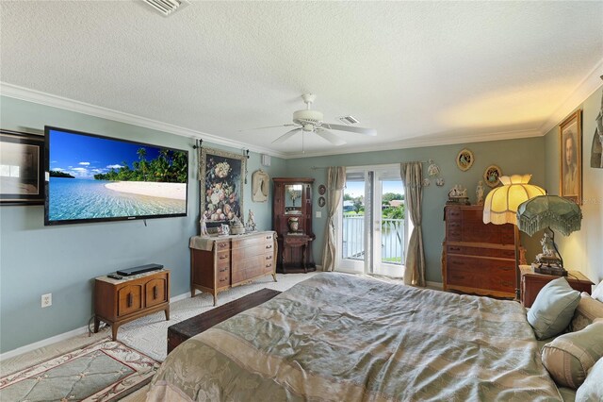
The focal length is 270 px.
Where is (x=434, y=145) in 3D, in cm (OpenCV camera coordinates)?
(230, -95, 470)

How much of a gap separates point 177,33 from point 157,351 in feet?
9.28

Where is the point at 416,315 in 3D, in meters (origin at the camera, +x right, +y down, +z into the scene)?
(0.82, 0.82, 1.94)

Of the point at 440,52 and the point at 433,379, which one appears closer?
the point at 433,379

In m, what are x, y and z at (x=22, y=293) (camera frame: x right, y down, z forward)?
(-2.75, 0.90, 2.68)

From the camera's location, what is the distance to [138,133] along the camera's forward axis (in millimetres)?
3607

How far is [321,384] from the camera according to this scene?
1215mm

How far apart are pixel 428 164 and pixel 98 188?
15.9 feet

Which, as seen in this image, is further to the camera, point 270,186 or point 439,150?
point 270,186

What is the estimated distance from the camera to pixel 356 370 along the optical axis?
1.30 m

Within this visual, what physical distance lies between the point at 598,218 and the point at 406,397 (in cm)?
250

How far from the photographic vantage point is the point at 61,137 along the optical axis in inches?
110

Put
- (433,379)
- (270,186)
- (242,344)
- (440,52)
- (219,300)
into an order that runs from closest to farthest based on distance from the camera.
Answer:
(433,379) < (242,344) < (440,52) < (219,300) < (270,186)

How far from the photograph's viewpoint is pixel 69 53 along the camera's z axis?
201 cm

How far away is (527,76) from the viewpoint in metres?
2.32

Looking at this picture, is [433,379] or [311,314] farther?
[311,314]

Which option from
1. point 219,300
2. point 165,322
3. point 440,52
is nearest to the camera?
point 440,52

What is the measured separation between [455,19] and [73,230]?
13.0 ft

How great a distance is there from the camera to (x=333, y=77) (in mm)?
2344

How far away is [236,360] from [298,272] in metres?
4.26

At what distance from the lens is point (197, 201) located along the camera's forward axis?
4.34 meters

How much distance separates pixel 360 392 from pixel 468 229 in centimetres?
367

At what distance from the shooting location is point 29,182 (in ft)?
8.73
